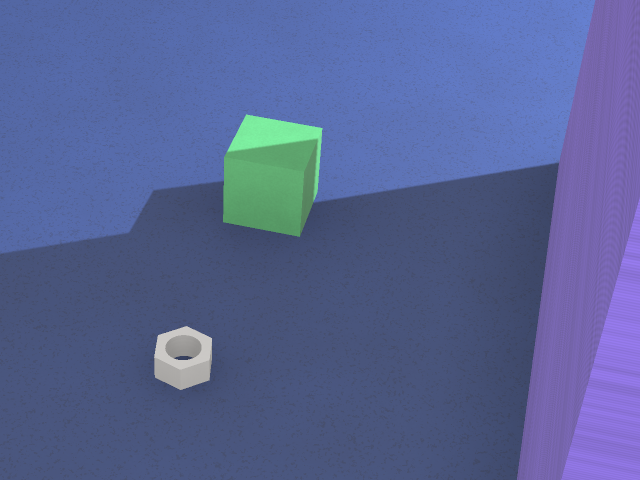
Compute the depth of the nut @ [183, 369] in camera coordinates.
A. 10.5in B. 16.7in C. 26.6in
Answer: B
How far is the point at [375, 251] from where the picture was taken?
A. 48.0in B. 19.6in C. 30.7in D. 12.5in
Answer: B
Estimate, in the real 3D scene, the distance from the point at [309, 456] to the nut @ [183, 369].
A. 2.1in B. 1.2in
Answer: A
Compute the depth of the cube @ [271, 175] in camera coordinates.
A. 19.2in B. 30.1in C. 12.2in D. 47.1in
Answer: A
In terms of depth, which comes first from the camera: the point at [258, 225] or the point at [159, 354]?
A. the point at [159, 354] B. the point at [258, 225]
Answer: A
